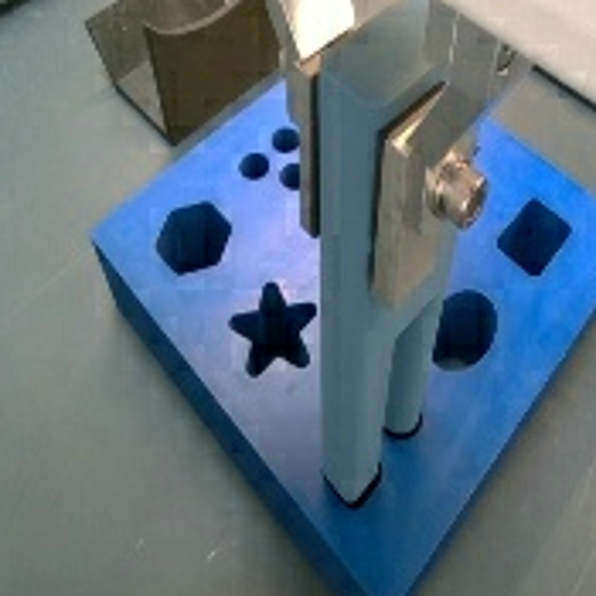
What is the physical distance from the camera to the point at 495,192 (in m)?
0.319

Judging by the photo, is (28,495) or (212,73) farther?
(212,73)

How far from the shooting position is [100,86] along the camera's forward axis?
0.465 m

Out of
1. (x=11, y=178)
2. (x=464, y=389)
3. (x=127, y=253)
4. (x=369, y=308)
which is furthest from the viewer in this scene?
(x=11, y=178)

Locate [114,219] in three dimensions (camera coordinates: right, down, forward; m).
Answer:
(-0.107, -0.034, 0.320)

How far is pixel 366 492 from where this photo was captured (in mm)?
233

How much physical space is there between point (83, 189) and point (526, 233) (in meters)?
0.312

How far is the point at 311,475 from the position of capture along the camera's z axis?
0.782 ft

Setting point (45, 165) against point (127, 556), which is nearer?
point (127, 556)

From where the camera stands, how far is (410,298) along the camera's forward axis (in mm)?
169

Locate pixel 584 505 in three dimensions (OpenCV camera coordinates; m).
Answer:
(0.155, 0.084, 0.274)

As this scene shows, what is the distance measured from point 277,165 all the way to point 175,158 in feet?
0.384

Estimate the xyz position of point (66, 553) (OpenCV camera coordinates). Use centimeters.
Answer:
(-12.0, 10.0, 27.7)

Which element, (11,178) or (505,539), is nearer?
(505,539)

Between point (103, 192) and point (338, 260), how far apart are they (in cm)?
30.1

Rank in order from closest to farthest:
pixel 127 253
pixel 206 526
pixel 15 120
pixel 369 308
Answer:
pixel 369 308 → pixel 206 526 → pixel 127 253 → pixel 15 120

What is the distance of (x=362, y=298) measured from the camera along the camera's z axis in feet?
0.509

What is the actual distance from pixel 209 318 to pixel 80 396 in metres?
0.099

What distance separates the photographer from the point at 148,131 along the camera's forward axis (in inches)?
17.13

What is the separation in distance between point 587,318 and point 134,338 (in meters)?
0.264

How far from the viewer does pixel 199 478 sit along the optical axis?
29.3 cm

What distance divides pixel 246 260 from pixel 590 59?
241 mm

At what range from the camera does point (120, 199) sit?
15.74 inches
